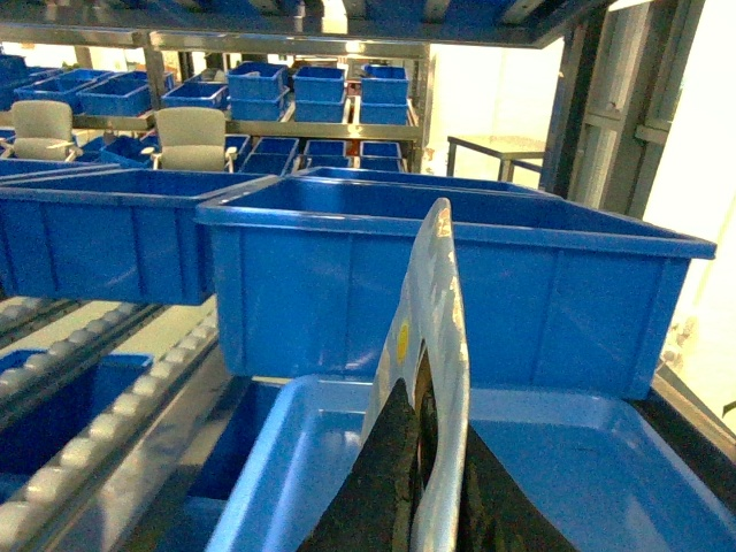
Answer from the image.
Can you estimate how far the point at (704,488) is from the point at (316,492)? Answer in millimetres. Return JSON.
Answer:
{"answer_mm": 288}
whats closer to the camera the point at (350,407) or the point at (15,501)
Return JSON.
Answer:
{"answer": "point at (15,501)"}
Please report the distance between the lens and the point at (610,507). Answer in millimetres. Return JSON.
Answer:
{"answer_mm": 354}
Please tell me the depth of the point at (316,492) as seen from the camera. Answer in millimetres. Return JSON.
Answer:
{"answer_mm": 347}
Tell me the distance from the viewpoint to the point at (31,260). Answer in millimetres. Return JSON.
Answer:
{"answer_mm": 684}
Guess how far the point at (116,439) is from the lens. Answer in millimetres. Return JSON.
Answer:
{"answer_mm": 413}
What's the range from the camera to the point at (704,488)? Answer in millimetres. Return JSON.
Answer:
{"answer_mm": 340}
